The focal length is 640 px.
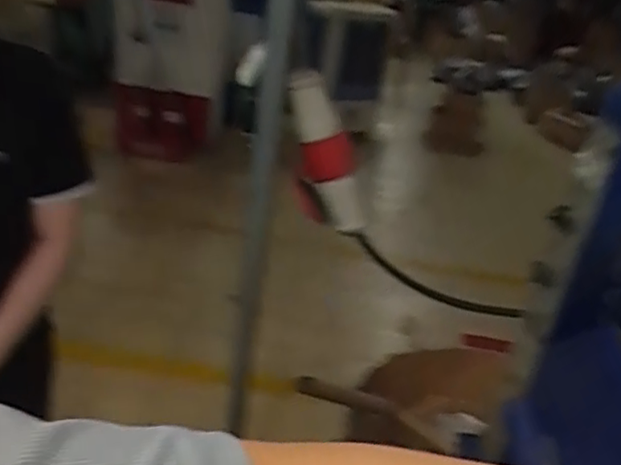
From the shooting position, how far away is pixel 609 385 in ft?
1.85

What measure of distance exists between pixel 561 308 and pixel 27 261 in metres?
0.95

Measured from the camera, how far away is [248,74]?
0.88 metres

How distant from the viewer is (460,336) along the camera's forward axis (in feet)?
9.36

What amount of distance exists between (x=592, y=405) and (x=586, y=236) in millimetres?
193

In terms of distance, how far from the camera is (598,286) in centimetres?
70.3

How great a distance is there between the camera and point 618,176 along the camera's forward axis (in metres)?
0.63

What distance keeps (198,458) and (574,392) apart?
1.548 ft

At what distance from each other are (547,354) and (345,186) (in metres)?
0.34

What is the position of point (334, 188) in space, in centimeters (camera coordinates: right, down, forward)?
(3.3, -6.0, 87.2)

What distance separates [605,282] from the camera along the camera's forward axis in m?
0.70

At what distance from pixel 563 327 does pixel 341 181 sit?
0.34 meters

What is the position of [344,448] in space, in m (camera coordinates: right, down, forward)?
(0.014, 0.087, 0.254)

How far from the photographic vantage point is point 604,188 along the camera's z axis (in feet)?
2.12

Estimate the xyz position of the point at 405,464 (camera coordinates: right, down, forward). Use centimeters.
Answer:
(3.7, 9.0, 24.2)

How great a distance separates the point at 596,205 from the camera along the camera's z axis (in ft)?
2.15

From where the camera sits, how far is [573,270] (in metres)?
0.70

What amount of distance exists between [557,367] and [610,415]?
0.10m
